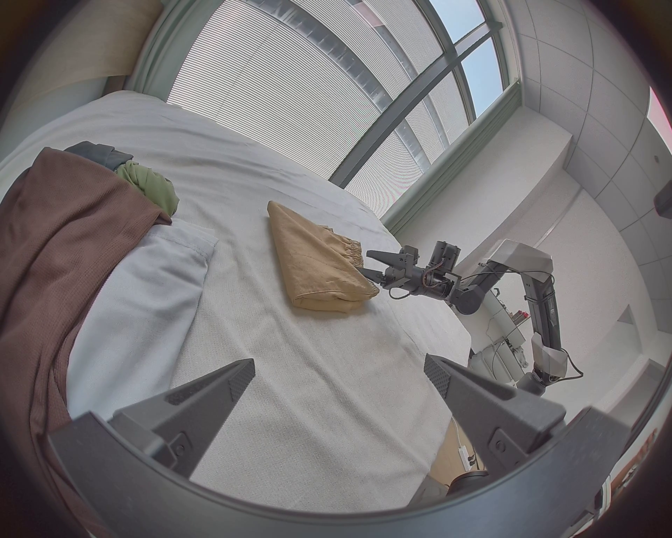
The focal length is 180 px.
Prompt: How much greater is the camera distance to point [333, 110] than to point [313, 279]?
Response: 727 mm.

Prompt: Please tell me the depth of point [379, 149] as seen from the camera.
Response: 1335 mm.

Prompt: How far does point [456, 146] sit from point [418, 356]?
Response: 2065 mm.

Prompt: Of point [461, 201] and point [213, 375], which one is farther from the camera?
Response: Point [461, 201].

Prompt: Of the two, point [456, 146] and point [418, 356], which one is farther back?
Response: Point [456, 146].

